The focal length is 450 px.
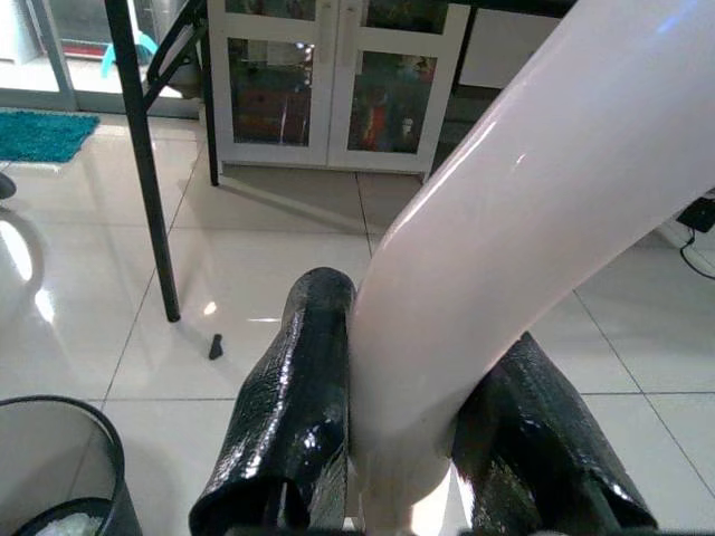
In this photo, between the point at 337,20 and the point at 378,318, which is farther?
the point at 337,20

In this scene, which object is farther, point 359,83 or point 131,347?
point 359,83

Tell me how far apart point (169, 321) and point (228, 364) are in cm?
16.8

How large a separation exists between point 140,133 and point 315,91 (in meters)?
0.628

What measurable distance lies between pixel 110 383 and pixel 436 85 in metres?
1.043

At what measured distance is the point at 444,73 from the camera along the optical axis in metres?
1.201

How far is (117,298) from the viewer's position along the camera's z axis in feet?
3.117

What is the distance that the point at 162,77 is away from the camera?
757 millimetres

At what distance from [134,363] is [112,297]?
18.4cm

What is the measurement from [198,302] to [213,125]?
52.1 cm

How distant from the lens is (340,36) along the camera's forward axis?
1127mm

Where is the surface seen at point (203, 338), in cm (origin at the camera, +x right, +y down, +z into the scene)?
(-29.7, 15.0, 89.3)

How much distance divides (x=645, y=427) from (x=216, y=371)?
2.624 ft

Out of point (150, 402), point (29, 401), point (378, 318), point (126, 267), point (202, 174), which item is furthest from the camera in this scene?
point (202, 174)

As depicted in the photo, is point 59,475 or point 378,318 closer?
point 378,318

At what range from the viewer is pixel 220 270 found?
103.7cm

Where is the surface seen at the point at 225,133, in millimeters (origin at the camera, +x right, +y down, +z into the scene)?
(-362, -360, 1263)

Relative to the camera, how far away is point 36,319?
892 mm

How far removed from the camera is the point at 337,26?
111.3cm

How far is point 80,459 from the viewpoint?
58.3 cm

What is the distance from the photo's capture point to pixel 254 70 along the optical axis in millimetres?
1172

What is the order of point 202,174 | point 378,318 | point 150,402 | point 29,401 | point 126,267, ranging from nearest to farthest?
1. point 378,318
2. point 29,401
3. point 150,402
4. point 126,267
5. point 202,174

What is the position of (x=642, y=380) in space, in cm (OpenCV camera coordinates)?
(57.8, 23.5, 90.5)
